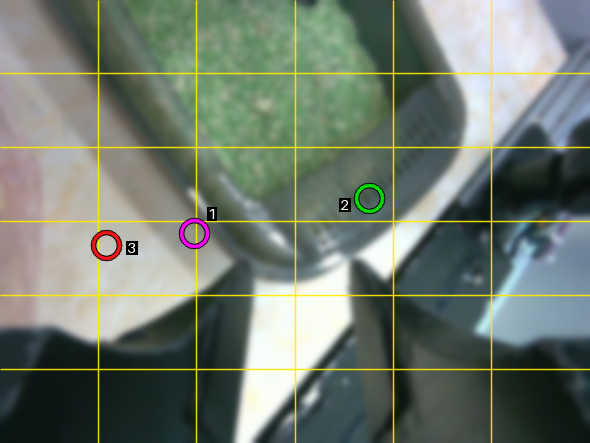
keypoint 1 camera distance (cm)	30.0
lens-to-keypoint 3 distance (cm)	27.4
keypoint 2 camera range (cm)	28.2
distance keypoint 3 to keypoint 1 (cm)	6.6
